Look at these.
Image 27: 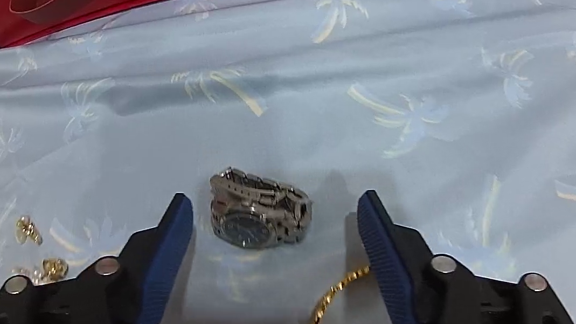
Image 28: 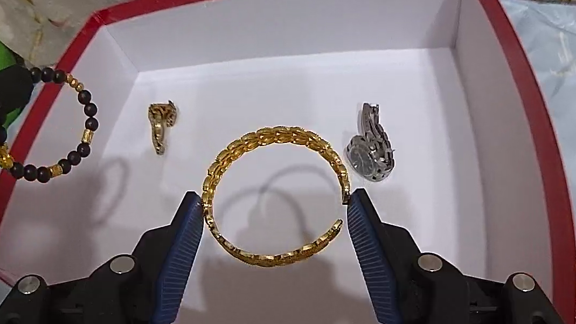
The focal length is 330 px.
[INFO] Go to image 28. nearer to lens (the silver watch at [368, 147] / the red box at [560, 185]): the red box
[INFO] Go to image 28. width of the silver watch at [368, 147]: 30 millimeters
